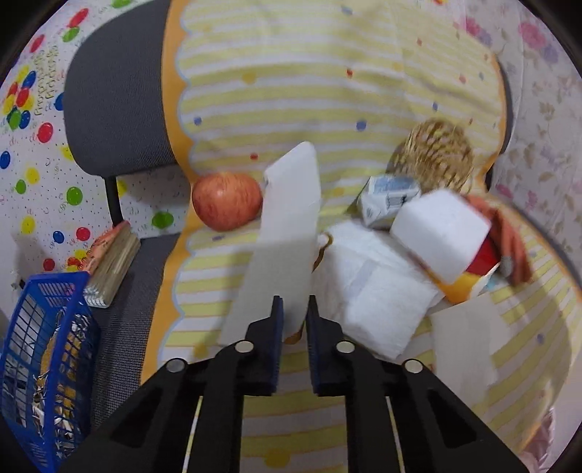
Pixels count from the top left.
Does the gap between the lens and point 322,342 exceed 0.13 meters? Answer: no
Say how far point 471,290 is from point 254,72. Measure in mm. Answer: about 291 millimeters
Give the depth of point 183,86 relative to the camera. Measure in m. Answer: about 0.174 meters
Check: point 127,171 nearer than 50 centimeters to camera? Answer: yes
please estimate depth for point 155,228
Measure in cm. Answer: about 42.6 centimeters
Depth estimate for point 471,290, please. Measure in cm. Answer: about 14.0 centimeters
